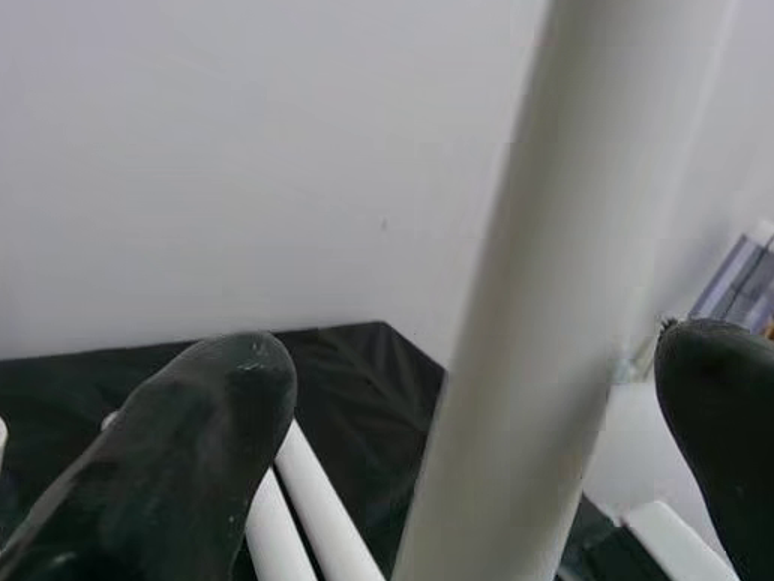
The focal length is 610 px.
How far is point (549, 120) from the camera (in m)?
0.084
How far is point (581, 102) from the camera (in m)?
0.082
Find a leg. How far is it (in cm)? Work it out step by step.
Position in the image: (534, 325)
Opposite edges: (474, 285), (630, 331)
Size in the image = √((630 - 474)² + (331 - 285)²) = 163 px
Physical size ≈ 2.4 cm
Depth = focal length × physical size / size in the image = 610 × 2.4 / 163 = 9.0 cm
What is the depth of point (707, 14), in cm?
8.1
